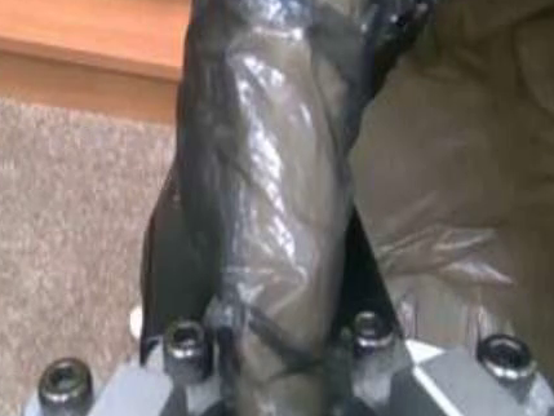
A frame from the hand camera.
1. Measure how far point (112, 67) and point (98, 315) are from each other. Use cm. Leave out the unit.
18.4
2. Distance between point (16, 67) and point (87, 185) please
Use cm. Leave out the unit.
11.7
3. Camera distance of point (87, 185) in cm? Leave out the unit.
59.2
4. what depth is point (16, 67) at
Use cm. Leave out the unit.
60.0
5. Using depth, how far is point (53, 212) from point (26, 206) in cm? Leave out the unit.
2.6
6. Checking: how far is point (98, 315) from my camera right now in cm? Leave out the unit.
53.3
